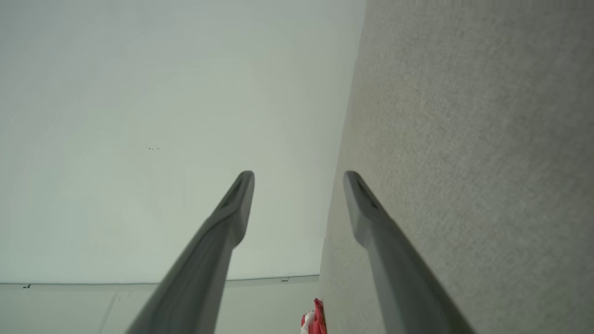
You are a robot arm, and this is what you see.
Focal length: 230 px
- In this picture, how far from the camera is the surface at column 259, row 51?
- Around 21.2 inches.
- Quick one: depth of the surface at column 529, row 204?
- About 4.1 inches from the camera.
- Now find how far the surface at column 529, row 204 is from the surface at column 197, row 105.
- Close to 25.5 inches.
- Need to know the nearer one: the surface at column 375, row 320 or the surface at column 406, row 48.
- The surface at column 406, row 48 is closer to the camera.
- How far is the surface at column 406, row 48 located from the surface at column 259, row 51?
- approx 17.0 inches
